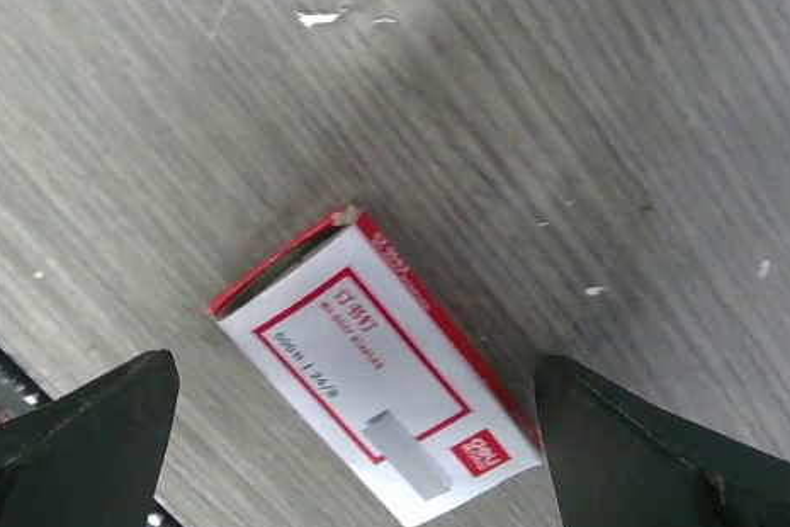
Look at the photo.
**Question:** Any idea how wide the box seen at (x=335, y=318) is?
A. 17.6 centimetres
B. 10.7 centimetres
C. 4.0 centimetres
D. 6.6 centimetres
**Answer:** C

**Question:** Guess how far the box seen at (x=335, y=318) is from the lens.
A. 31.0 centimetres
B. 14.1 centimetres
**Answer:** B

